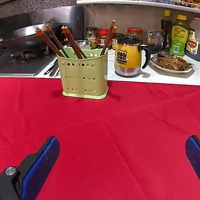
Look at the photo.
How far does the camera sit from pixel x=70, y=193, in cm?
I'd estimate 24.4 centimetres.
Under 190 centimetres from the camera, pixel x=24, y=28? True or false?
True
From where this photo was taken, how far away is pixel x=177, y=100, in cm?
I'd say 44.4 centimetres.
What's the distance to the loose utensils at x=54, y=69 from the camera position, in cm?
The camera is 65.6 centimetres from the loose utensils at x=54, y=69.
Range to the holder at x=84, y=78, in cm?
The depth is 44.3 centimetres.
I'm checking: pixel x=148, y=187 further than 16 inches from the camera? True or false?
False
